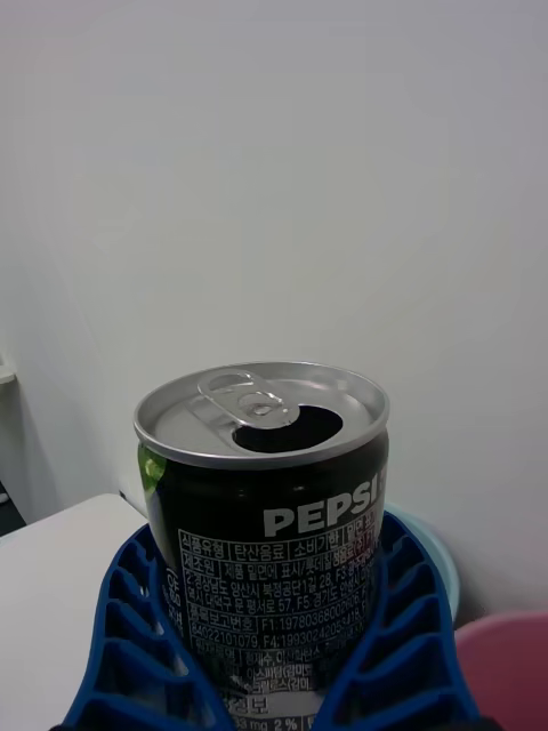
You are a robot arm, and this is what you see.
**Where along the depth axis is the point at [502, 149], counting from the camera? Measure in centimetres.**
21.6 centimetres

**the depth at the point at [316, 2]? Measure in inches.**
10.5 inches

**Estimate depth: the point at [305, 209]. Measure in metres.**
0.318 metres

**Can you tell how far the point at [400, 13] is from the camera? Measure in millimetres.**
235 millimetres

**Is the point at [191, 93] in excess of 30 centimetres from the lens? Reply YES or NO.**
YES

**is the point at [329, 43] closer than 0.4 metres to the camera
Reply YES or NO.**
YES

